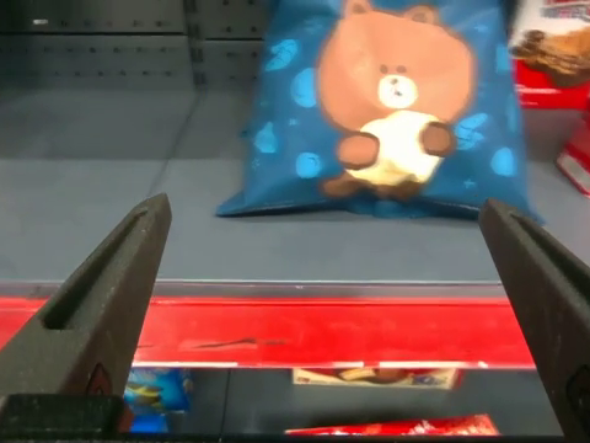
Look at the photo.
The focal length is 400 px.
Question: How far off is the point at [102, 337] from whoever took this picture? Measure in cm. Leave out the unit.
Answer: 7.9

Question: From the camera, how far is the point at [492, 415]? Measure in cm. Leave out the unit.
Answer: 59.7

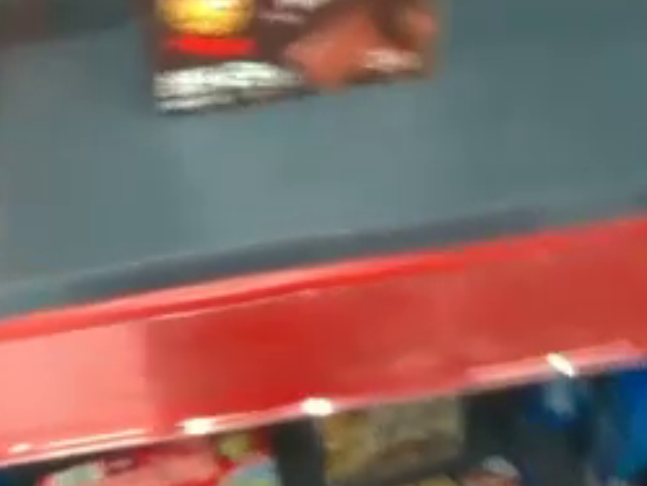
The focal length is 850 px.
Question: How far off is the point at [240, 157] from whoever took this picture? Measure in cm. Leave out the unit.
Answer: 25.8

Question: From the camera, how far is the point at [175, 37]? Measure in cm. Leave out the unit.
Answer: 25.3

